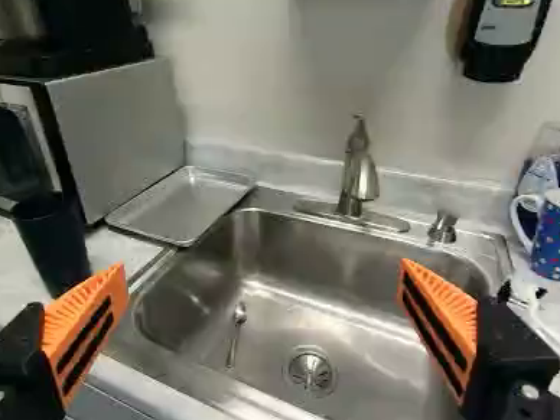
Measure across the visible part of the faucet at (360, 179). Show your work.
True size ≈ 17.6 cm
Endpoints: (355, 217), (367, 136)
Size in the image = √((367 − 355)² + (217 − 136)²) = 82 px
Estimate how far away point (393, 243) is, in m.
0.685
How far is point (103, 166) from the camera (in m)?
0.698
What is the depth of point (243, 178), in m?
0.906
